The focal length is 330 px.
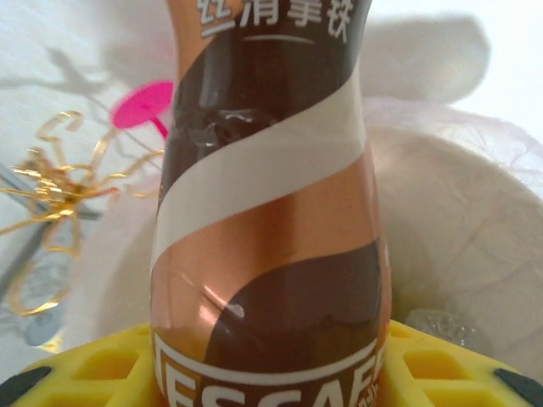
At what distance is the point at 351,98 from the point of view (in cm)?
6.5

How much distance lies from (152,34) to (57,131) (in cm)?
29.3

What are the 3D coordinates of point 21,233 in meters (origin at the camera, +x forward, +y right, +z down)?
(0.764, -0.577, 0.063)

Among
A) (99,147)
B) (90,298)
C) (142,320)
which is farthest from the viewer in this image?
(99,147)

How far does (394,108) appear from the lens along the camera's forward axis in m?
0.230

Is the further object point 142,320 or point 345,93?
point 142,320

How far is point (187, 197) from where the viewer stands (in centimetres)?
6.0

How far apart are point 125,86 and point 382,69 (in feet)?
0.966

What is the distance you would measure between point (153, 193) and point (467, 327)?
25.0 cm

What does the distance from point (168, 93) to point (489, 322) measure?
32.9cm

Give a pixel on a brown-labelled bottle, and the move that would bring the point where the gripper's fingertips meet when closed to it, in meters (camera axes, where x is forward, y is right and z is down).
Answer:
[271, 212], offset (-0.037, -0.001, -0.035)

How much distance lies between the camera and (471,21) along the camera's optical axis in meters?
0.256

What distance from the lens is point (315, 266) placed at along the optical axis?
0.184ft

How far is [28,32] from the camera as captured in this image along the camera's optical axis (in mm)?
370

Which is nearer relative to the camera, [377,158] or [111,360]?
[111,360]

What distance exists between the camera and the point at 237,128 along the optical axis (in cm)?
5.9

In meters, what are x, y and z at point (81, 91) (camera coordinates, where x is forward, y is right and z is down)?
(0.429, -0.247, -0.149)

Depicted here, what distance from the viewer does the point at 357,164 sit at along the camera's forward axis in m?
0.064
